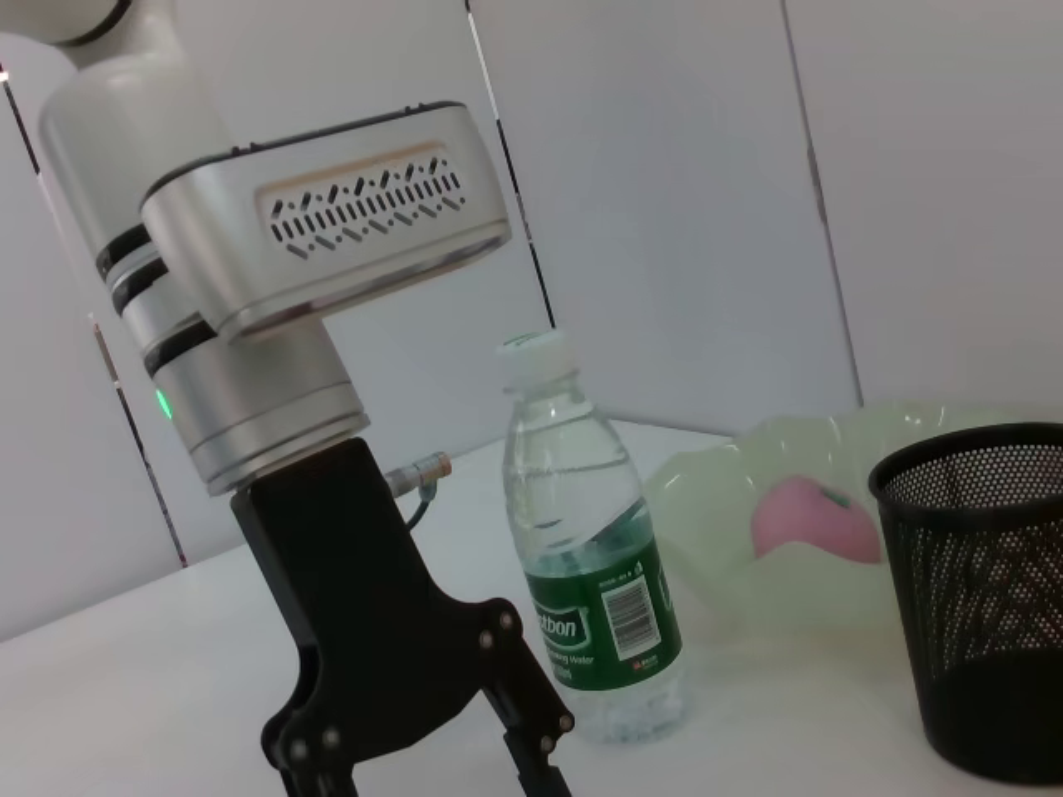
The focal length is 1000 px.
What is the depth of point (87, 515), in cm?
86.7
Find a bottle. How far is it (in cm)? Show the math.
Location: (588, 581)
Endpoints: (529, 336), (639, 740)
Span in pixels = √((639 − 529)² + (740 − 336)²) = 419 px
True span ≈ 18.1 cm
Depth = focal length × true span / span in pixels = 1000 × 18.1 / 419 = 43.2 cm
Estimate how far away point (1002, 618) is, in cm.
33.7
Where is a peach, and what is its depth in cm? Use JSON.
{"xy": [813, 517], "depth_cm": 51.5}
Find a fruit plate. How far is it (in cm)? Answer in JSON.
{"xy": [731, 484], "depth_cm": 60.9}
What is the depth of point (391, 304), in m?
0.974
